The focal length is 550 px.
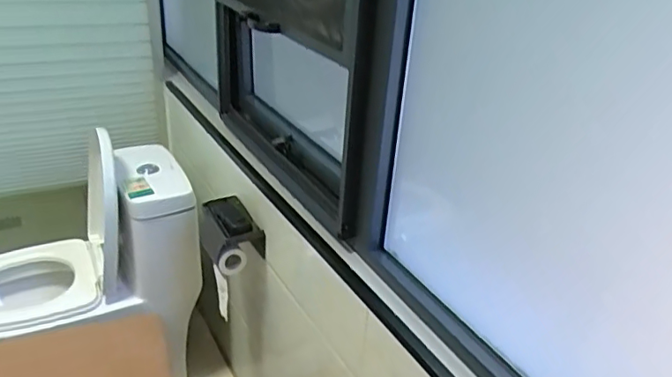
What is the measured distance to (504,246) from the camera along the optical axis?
940mm

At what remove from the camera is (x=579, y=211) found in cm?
94.3

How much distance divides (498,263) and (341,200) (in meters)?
0.29

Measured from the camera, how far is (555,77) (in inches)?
34.87

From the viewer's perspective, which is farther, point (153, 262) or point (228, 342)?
point (228, 342)

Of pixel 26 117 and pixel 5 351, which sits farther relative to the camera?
pixel 26 117

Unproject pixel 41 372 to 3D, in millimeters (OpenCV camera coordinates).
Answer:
(-641, 401, 1207)

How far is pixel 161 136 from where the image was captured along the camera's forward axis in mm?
1992

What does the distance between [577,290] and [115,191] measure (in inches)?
43.80

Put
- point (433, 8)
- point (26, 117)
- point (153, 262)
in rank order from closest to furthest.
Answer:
point (433, 8)
point (153, 262)
point (26, 117)

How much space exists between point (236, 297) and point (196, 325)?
20.2 cm

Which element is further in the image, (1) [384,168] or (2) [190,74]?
(2) [190,74]

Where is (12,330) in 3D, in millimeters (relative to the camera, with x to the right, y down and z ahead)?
(-782, 345, 1340)

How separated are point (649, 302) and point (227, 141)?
0.96m

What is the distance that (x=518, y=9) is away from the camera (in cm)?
83.9

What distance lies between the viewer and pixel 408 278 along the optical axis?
931 millimetres

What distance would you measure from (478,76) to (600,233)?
344mm

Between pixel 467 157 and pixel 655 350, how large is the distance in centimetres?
43.1

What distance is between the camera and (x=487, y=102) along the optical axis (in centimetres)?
89.4

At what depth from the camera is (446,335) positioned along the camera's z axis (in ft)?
2.86

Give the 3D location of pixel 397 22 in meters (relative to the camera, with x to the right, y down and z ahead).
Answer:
(0.087, -0.235, 0.782)

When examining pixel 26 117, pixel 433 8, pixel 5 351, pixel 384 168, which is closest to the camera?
pixel 433 8

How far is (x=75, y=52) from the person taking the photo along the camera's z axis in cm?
171.0
